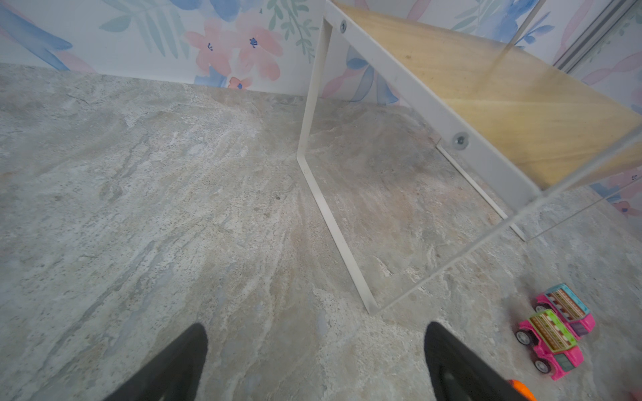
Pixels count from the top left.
camera-to-point <62, 290> distance	16.6 centimetres
nearer item, point <379, 87> vs point <461, 104>	point <461, 104>
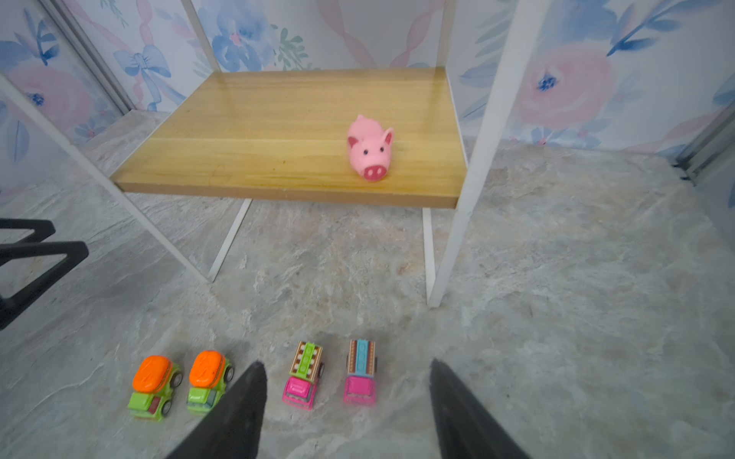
camera-to-point <592, 410> distance	23.1 centimetres
nearer item, point <340, 153> vs point <47, 361>	point <340, 153>
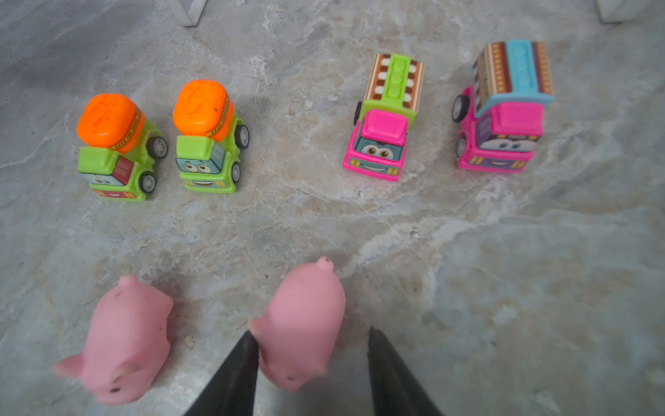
camera-to-point <444, 354> distance	11.0 centimetres
nearer item, point <327, 138> vs point <512, 84>	point <512, 84>
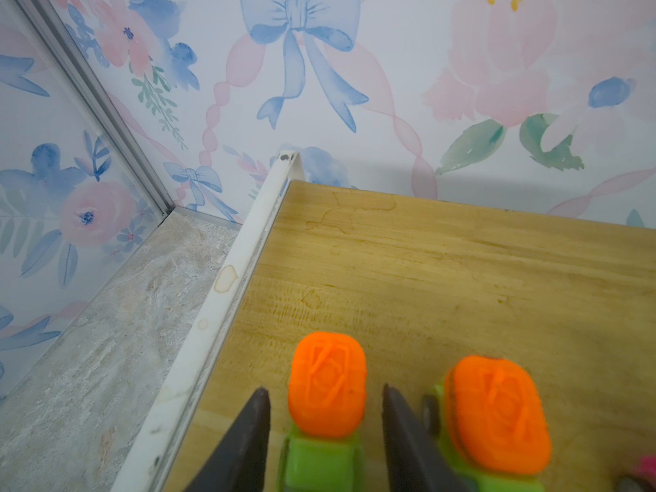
camera-to-point <433, 359> distance	12.5 centimetres
nearer item, point <271, 116> vs point <541, 438>	point <541, 438>
